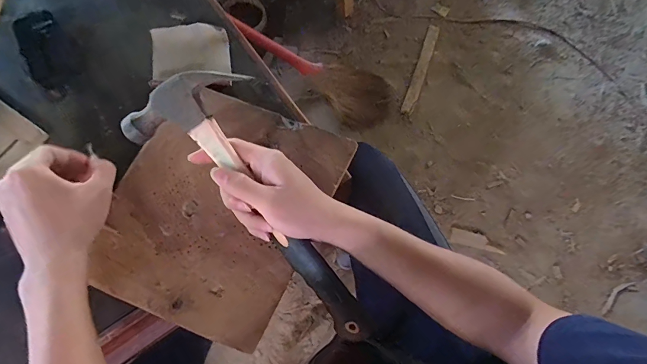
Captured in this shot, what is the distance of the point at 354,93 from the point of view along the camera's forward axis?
1147mm

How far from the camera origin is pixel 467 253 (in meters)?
1.117

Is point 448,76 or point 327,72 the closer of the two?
point 327,72

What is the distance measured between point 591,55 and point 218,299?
149.9cm

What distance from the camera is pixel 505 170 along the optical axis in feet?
4.950

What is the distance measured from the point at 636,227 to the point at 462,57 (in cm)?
79.4

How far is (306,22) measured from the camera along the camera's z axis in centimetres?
128.9

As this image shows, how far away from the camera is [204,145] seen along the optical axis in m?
0.353

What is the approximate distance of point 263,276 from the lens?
1.287 ft

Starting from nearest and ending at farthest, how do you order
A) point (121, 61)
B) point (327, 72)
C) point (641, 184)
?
point (121, 61) < point (327, 72) < point (641, 184)

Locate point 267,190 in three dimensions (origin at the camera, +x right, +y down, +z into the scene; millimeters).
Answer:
(-53, 8, 341)

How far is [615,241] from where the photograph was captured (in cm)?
119.8

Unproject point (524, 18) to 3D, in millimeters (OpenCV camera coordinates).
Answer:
(753, -613, 1355)

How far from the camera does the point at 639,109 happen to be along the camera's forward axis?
1.212 m

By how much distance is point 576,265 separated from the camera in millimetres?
1094

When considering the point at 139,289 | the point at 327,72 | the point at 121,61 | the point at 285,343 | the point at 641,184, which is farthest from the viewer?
the point at 641,184

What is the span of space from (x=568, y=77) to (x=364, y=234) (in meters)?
1.268

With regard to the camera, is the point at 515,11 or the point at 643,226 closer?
the point at 643,226

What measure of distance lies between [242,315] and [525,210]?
41.00 inches

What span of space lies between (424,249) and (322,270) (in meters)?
0.113

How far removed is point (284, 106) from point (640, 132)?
4.045 feet

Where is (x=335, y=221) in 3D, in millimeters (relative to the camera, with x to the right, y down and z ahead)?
(11, 39, 357)

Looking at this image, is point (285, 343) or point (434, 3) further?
point (434, 3)
